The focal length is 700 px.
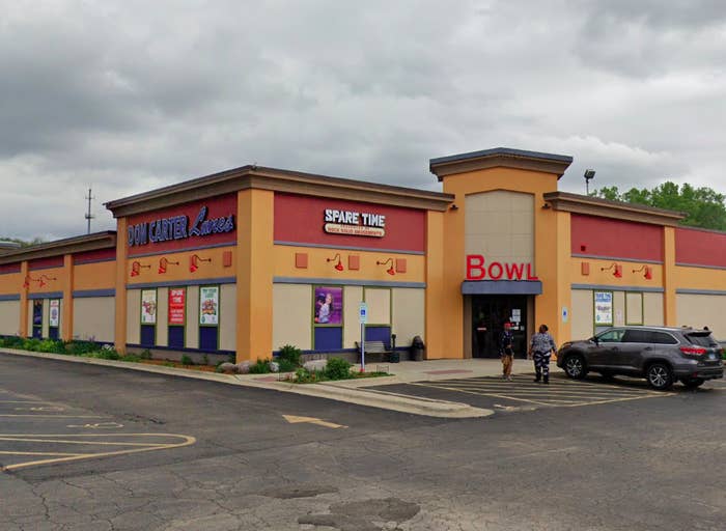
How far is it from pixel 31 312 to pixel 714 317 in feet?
125

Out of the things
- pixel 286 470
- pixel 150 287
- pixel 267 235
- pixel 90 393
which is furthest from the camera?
pixel 150 287

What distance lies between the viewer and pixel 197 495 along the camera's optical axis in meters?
8.43

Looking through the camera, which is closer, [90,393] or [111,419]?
[111,419]

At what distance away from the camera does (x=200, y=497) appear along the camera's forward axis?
834 centimetres

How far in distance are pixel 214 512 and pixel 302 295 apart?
18130 mm

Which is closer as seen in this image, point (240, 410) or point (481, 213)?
point (240, 410)

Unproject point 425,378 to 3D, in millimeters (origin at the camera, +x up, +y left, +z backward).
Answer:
(-3584, -1999, -22312)

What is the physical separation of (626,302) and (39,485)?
28782 mm

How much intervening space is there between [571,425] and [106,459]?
8.66 metres

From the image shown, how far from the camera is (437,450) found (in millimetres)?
11336

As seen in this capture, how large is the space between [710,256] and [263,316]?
82.0ft

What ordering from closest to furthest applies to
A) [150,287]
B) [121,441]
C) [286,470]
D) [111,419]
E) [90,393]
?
[286,470], [121,441], [111,419], [90,393], [150,287]

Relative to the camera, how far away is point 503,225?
30.1 m

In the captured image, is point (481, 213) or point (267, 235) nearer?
point (267, 235)

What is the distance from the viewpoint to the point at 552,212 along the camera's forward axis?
2988cm

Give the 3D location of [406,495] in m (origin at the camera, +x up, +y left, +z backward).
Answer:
(-2.79, -0.52, -8.51)

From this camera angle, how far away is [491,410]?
15.9 meters

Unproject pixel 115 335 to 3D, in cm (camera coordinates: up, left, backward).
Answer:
(-315, 1112, -3150)

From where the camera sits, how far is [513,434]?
12859 millimetres

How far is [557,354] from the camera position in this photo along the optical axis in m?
23.0

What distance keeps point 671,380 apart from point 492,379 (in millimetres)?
5290

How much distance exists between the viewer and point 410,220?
29.3 m
